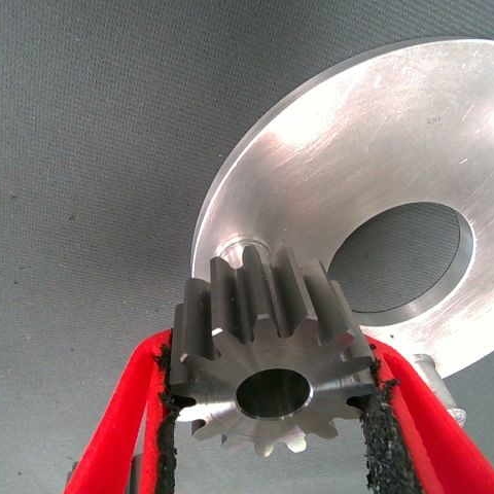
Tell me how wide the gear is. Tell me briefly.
39 millimetres, roughly.

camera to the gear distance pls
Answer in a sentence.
The gear sits about 74 millimetres away.

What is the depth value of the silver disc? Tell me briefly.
106 millimetres.

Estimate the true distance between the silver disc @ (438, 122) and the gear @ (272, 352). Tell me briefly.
About 79 millimetres, straight-line.

